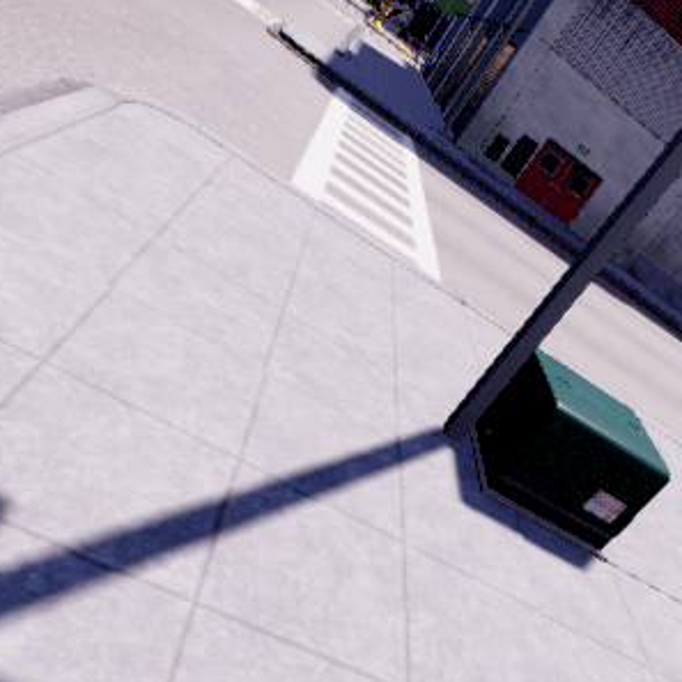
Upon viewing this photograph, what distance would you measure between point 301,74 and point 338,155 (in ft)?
23.0

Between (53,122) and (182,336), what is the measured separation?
3123 mm

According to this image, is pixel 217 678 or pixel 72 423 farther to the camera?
pixel 72 423

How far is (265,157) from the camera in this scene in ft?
39.9

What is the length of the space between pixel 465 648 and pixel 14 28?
9.39 m

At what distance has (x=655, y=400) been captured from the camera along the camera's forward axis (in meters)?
14.7

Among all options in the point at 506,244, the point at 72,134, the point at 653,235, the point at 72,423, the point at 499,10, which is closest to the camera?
the point at 72,423

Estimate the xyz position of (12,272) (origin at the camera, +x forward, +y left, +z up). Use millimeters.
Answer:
(5123, 2053, 416)

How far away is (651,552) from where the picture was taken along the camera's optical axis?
285 inches

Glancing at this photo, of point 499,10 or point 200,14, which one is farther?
point 499,10

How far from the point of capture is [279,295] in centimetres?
725

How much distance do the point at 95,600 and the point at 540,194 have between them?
29594 millimetres

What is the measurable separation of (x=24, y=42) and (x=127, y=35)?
12.1ft

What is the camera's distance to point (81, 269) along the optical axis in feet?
18.4

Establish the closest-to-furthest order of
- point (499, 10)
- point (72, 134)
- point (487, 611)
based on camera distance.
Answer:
point (487, 611)
point (72, 134)
point (499, 10)

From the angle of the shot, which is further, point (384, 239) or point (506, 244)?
point (506, 244)

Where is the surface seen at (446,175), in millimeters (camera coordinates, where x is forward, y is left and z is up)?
(22938, -3416, 5047)

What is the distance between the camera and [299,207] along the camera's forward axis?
32.8ft

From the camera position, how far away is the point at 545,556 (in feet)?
19.5

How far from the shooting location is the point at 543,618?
5.10m

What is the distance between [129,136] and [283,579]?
234 inches

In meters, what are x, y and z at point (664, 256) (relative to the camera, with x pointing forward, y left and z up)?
(30.95, -14.32, 3.71)

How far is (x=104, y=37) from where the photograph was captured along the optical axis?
12301mm
